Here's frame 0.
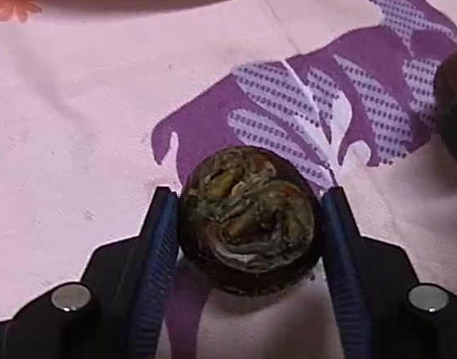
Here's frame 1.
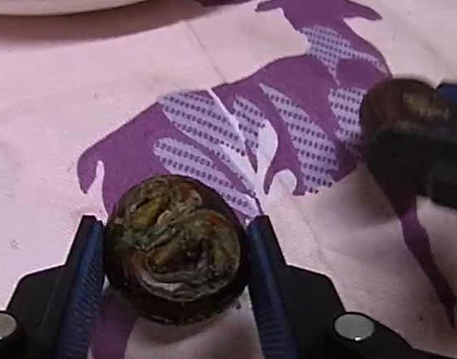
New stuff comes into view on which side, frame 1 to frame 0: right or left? left
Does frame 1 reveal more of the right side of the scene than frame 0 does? yes
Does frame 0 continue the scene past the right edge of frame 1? no
